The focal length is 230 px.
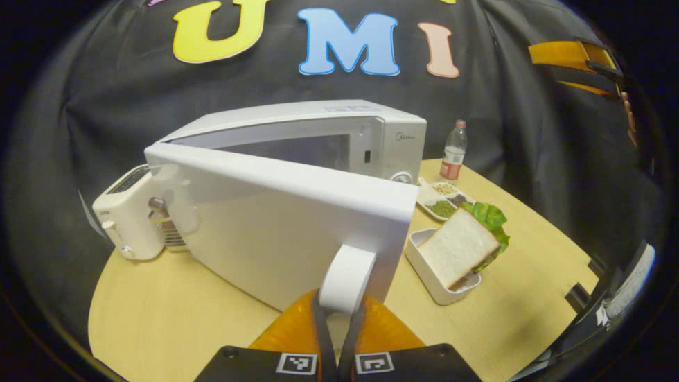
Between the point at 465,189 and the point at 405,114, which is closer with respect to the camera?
the point at 405,114

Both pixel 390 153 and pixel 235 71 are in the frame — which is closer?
pixel 390 153

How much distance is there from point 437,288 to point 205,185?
0.35 meters

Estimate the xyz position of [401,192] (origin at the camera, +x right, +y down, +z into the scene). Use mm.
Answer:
(36, 1, 123)

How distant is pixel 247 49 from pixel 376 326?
0.75 metres

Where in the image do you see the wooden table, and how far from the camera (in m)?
(181,328), 0.220 m

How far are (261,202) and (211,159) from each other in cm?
7.2

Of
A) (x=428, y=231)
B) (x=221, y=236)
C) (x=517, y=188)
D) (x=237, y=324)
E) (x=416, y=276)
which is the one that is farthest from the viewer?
(x=517, y=188)

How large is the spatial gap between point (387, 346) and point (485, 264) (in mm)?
304

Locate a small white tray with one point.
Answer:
(427, 270)

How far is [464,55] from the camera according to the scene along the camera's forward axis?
26.48 inches

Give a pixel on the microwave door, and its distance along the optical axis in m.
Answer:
(277, 237), 0.164 m

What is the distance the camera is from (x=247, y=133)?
0.28m

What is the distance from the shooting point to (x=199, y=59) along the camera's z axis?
445mm

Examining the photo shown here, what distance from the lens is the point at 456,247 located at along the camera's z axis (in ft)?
1.03

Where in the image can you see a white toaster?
[136, 213]

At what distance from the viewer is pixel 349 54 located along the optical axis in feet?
1.96

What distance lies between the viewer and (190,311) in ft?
0.84

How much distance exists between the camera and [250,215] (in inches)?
6.51

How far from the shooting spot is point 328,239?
140mm

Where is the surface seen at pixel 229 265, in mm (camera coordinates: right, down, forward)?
(-147, 114, 256)
